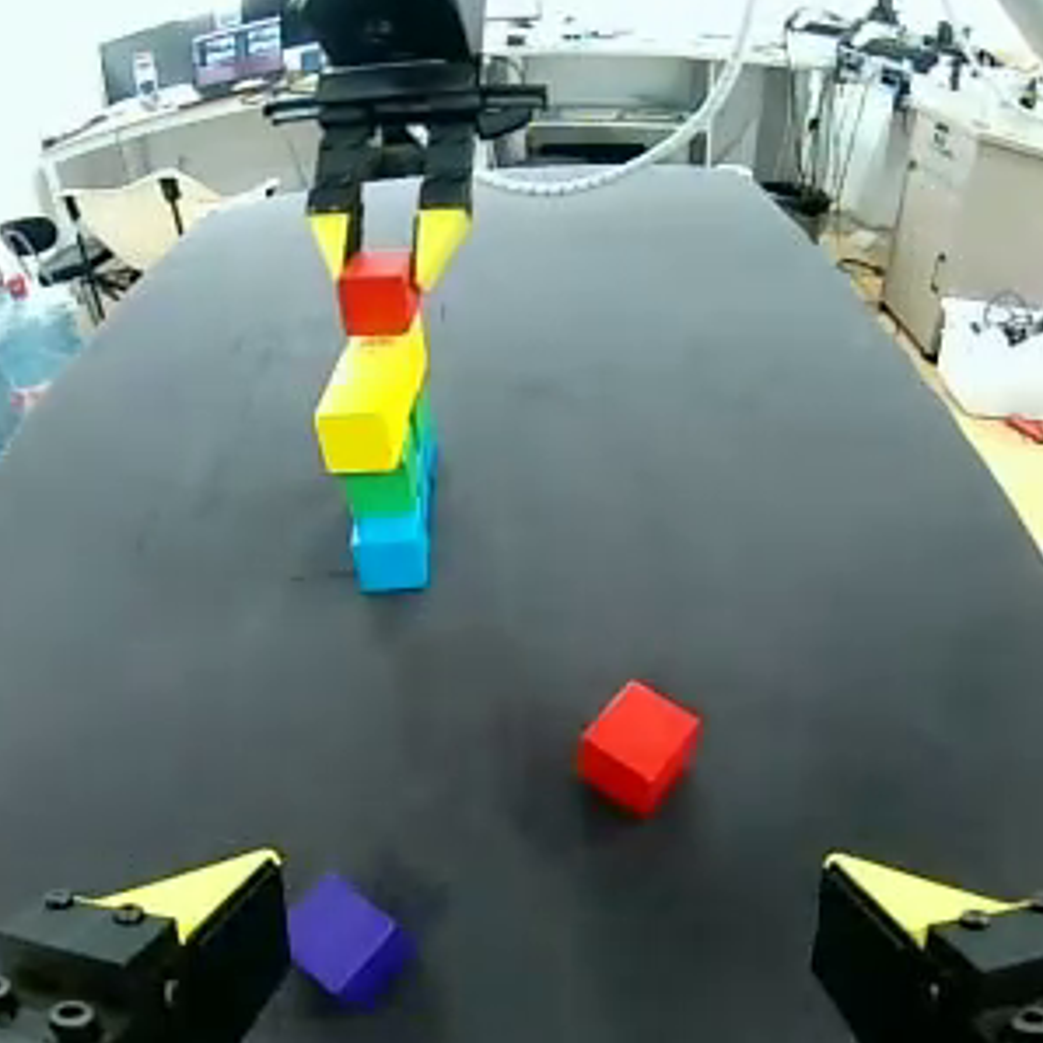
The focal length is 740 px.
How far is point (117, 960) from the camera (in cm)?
5.9
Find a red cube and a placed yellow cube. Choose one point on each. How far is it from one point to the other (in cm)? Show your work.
Red cube: pixel (635, 754), depth ≈ 24.6 cm
Placed yellow cube: pixel (362, 421), depth ≈ 28.4 cm
Difference across the image ≈ 16.2 cm
Depth difference = 28.4 - 24.6 = 3.8 cm
Straight-line distance = √(difference across the image² + depth difference²) = √(16.2² + 3.8²) = 16.6 cm
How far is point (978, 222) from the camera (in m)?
1.600
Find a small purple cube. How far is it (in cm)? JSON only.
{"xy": [348, 946], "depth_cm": 20.2}
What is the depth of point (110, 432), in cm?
44.7
